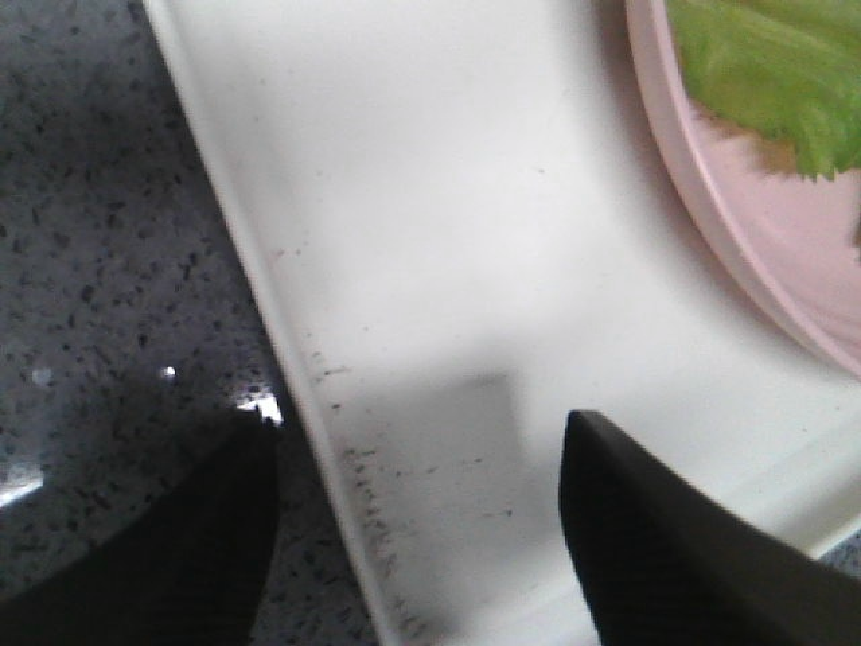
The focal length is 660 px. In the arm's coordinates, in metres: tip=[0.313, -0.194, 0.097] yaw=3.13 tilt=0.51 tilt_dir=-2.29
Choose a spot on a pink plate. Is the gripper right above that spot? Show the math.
Pink plate: pixel (782, 229)
Spot straight below the gripper: (386, 442)
Gap right in the image ≈ 0.101 m
Gap up in the image ≈ 0.047 m
Image right, in the arm's axes = (cos(yaw), sin(yaw)) = (cos(3.13), sin(3.13)) = (-1.000, 0.012)
Image up, in the arm's axes = (-sin(yaw), cos(yaw)) = (-0.012, -1.000)
Move = gap right × image right + gap up × image up = 0.101 × (-1.000, 0.012) + 0.047 × (-0.012, -1.000) = (-0.102, -0.046) m
New position = tip + move = (0.313, -0.194) + (-0.102, -0.046) = (0.211, -0.240) m
Distance to move = √((-0.102)² + (-0.046)²) = 0.112 m
Lined up (within 0.02 m)? 0.112 ≥ 0.02, so no
